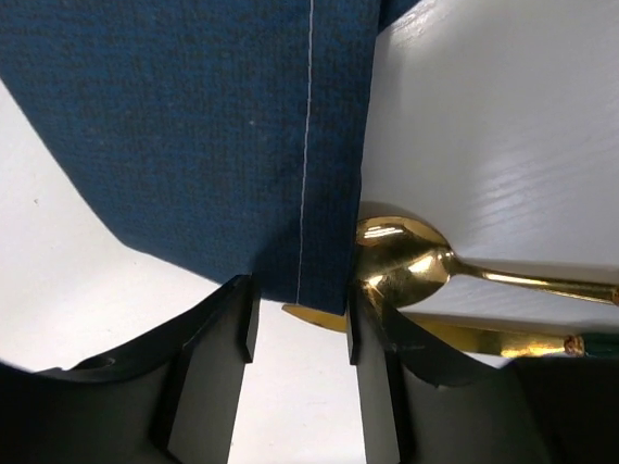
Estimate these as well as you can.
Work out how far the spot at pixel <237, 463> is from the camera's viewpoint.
I'd say 27.6 cm.
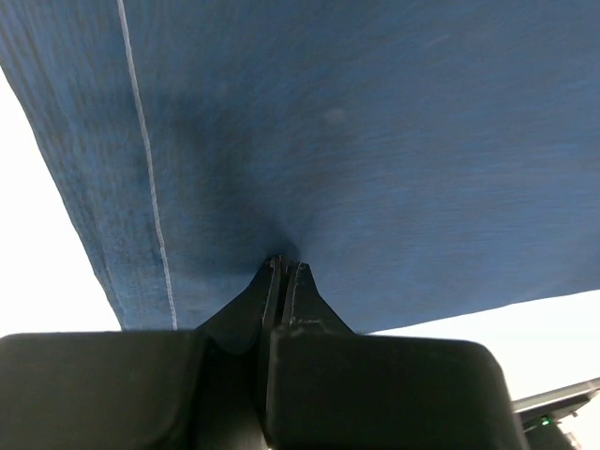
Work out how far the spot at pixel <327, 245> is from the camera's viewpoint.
I'd say 15.0 cm.
